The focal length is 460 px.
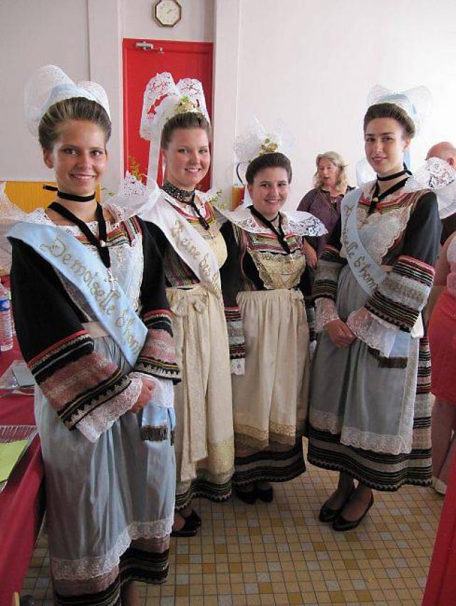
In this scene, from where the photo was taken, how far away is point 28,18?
4.09m

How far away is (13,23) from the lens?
409 cm

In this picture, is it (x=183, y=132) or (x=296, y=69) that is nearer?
(x=183, y=132)

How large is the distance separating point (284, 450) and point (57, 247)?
1.22 meters

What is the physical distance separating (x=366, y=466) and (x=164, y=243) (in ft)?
3.51

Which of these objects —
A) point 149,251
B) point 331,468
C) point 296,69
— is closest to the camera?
point 149,251

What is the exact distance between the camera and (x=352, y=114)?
4508 millimetres

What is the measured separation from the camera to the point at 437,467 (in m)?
2.02

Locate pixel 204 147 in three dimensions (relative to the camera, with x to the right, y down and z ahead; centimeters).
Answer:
(-8, -52, 154)

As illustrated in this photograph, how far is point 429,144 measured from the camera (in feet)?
15.5

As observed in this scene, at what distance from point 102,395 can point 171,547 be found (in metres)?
0.93

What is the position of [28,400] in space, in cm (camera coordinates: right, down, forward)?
(-52, 26, 120)

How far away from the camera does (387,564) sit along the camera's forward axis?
5.34 feet

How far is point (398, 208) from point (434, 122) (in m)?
3.85

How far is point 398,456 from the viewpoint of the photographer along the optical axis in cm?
162

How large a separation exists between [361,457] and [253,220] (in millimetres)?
952

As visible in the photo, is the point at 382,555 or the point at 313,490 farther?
the point at 313,490

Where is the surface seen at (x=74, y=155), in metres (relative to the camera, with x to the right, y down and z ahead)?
(-0.35, -0.34, 1.06)

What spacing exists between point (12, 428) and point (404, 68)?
4812mm

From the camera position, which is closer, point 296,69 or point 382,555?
point 382,555

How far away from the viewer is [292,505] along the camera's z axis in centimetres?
190

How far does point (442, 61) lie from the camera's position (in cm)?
449

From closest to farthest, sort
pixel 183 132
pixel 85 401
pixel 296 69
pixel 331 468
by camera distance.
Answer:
1. pixel 85 401
2. pixel 183 132
3. pixel 331 468
4. pixel 296 69
